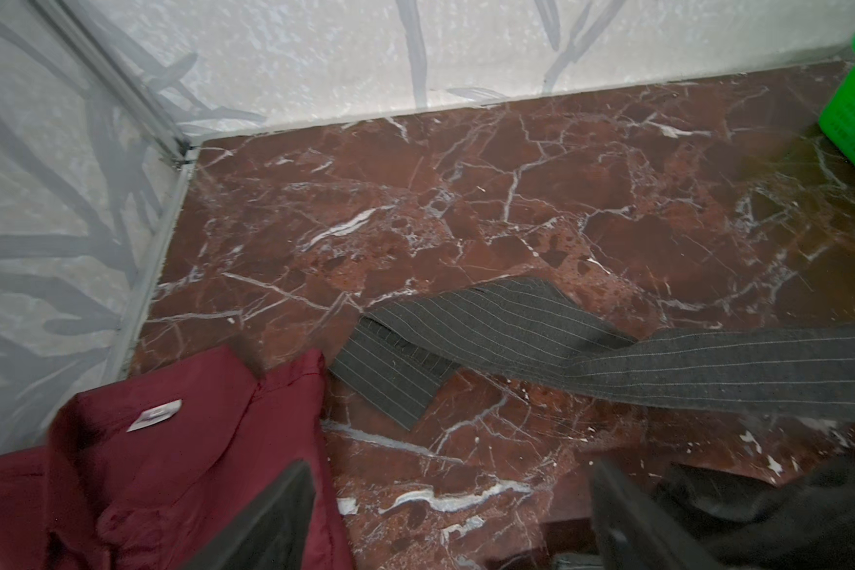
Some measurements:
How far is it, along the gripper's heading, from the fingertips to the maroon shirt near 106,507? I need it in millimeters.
Around 98mm forward.
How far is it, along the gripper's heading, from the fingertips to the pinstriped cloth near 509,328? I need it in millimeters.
Around 214mm forward.
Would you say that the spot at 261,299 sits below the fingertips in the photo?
No.
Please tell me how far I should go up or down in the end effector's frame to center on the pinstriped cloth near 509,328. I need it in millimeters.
You'd move 88mm down.
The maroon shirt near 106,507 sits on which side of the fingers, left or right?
Going by the photo, left.
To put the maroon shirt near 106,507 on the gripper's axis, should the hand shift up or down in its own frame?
Move the gripper down.
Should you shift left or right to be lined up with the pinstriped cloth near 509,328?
My answer: right.
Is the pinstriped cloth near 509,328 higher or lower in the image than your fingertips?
The pinstriped cloth near 509,328 is higher in the image.
